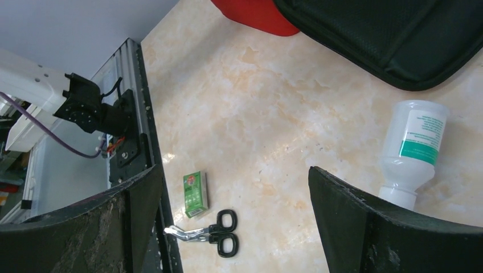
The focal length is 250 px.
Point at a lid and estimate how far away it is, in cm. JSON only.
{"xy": [395, 195], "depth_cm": 21.7}
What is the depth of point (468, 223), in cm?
21.1
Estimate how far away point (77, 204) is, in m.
0.09
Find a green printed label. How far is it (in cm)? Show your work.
Position in the image: (425, 126)
Opposite edges: (406, 132), (440, 140)
Size in pixels = √((440 − 406)² + (140 − 132)²) = 35 px
Actual size ≈ 2.9 cm
Distance from the camera = focal length × actual size / size in pixels = 250 × 2.9 / 35 = 20.7 cm
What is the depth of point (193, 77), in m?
0.49
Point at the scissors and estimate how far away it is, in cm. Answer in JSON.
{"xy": [215, 233], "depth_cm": 35.0}
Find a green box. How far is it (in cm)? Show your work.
Position in the image: (195, 179)
Opposite edges: (193, 173), (197, 213)
Size in pixels = √((197 − 193)² + (213 − 173)²) = 40 px
Actual size ≈ 6.1 cm
Distance from the camera = focal length × actual size / size in pixels = 250 × 6.1 / 40 = 38.1 cm
